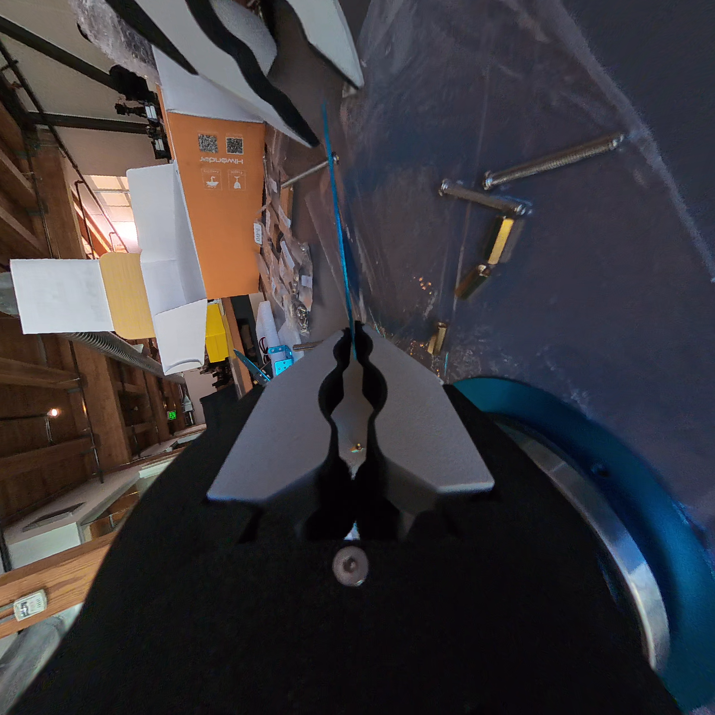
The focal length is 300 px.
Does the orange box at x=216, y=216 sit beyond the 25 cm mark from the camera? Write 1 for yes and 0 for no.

1

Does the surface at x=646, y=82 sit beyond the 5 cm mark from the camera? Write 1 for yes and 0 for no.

1

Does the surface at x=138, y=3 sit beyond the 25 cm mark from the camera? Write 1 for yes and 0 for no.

0

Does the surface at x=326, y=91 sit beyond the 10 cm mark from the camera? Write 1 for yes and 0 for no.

1

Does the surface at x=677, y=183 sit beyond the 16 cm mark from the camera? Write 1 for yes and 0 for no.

0

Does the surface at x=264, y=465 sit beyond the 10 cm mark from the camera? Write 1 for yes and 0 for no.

0

